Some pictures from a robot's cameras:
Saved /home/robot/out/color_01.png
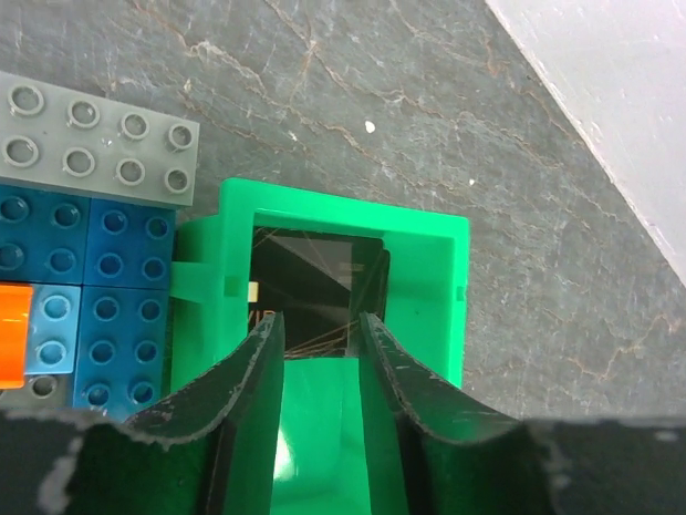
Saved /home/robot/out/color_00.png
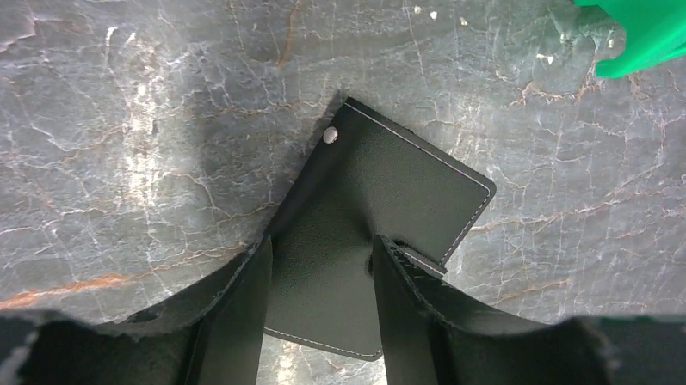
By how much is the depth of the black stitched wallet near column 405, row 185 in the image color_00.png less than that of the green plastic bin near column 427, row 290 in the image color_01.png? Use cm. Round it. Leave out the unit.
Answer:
7
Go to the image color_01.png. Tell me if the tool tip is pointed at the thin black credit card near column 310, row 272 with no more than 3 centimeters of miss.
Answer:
no
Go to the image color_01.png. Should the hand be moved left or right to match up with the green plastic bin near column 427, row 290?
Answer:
right
